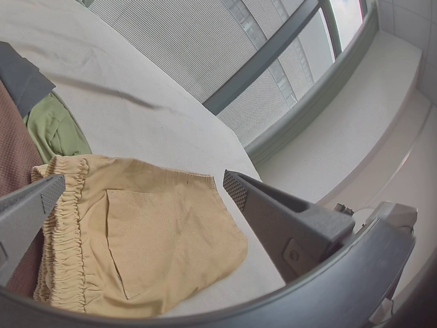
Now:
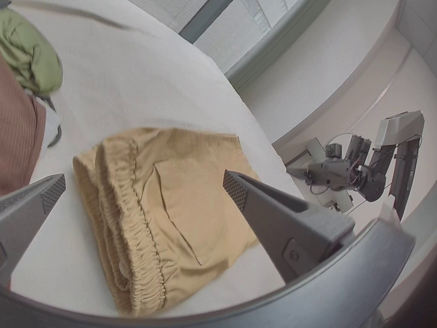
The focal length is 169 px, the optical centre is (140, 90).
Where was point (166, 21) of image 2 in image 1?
[192, 88]
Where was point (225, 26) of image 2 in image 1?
[251, 99]
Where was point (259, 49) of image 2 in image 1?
[283, 122]
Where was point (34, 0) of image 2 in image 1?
[75, 76]
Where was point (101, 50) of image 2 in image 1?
[132, 139]
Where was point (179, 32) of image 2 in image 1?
[203, 102]
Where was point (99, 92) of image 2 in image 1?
hidden
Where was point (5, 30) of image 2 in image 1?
[47, 131]
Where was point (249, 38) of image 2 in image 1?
[273, 111]
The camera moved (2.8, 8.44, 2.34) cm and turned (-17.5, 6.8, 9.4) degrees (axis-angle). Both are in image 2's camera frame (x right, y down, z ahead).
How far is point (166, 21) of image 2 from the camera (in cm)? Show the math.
Same point in image 1: (192, 88)
Lens distortion: small
With the camera's turn undone = (192, 88) rotated by (17.5, -6.8, -9.4) degrees = (168, 28)
Shift in y = 28 − 21 = 7 px, too small to triangulate
Depth ≈ 135.9 cm
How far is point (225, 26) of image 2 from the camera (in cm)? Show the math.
Same point in image 1: (251, 99)
Lens distortion: too large to triangulate
Depth ≈ 141.2 cm
